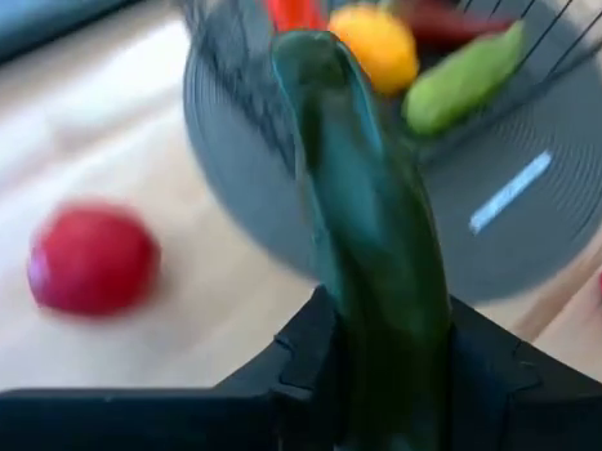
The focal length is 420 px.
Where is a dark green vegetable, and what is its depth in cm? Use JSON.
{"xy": [360, 182], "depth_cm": 8.5}
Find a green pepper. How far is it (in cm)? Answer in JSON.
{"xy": [455, 88], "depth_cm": 25.5}
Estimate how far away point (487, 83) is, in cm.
26.0
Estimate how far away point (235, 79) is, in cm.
33.4
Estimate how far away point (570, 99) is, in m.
0.371
